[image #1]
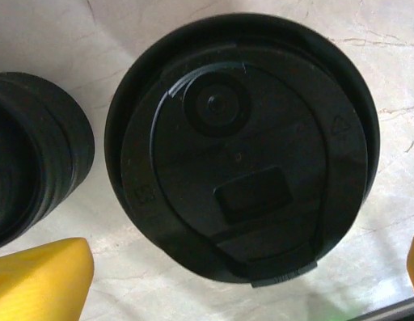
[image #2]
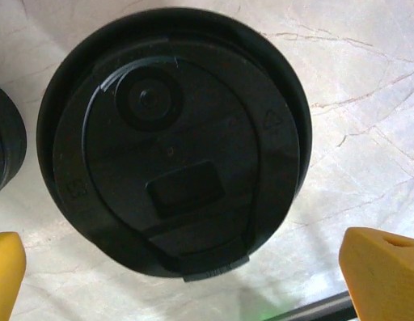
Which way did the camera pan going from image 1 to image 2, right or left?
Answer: right
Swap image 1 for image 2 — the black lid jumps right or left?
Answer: left
